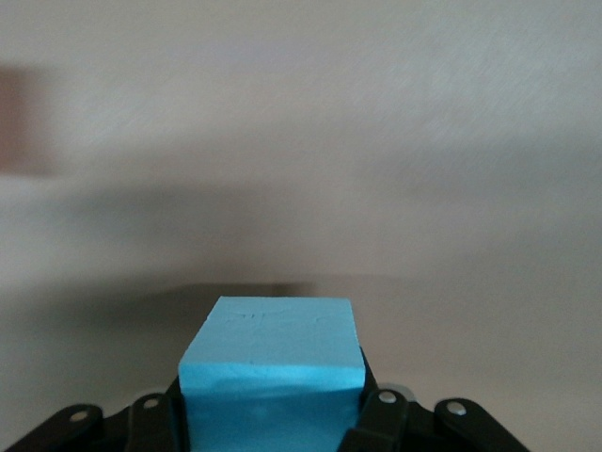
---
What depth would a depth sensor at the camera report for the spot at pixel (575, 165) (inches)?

Along the camera's viewing axis, the spot at pixel (575, 165) is 8 inches out.

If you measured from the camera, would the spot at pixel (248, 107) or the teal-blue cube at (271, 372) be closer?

In the comparison between the spot at pixel (248, 107) and the teal-blue cube at (271, 372), the closer to the camera is the teal-blue cube at (271, 372).

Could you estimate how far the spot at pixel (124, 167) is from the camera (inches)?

The depth of the spot at pixel (124, 167) is 8 inches.

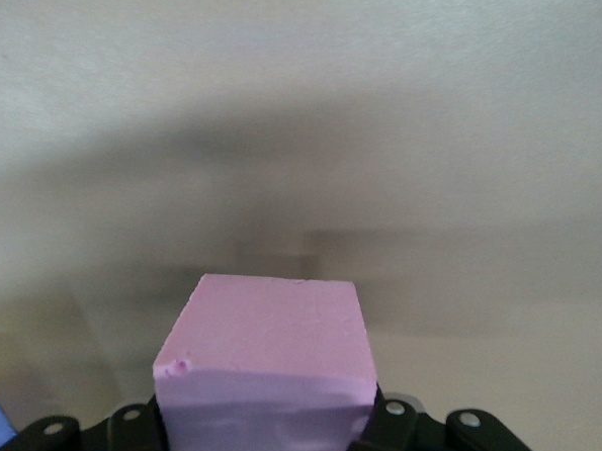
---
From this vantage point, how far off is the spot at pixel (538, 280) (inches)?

The camera is separated from the spot at pixel (538, 280) by 8 inches.

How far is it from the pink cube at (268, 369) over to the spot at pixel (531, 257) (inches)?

Taking depth into account, the pink cube at (268, 369) and the spot at pixel (531, 257) are 6 inches apart.

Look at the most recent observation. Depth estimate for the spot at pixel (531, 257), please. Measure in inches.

The depth at the spot at pixel (531, 257) is 8 inches.

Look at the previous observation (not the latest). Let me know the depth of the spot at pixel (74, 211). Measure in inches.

The camera is separated from the spot at pixel (74, 211) by 8 inches.

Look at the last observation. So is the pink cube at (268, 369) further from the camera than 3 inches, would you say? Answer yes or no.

yes

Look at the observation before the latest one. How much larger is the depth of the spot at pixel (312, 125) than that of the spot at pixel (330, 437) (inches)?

Along the optical axis, the spot at pixel (312, 125) is offset behind the spot at pixel (330, 437) by 3 inches.

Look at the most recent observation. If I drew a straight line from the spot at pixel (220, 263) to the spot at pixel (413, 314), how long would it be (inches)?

The direct distance between the spot at pixel (220, 263) and the spot at pixel (413, 314) works out to 4 inches.

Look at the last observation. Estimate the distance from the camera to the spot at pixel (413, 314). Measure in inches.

The z-distance from the camera to the spot at pixel (413, 314) is 9 inches.

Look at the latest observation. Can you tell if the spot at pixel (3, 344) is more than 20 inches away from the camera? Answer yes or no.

no

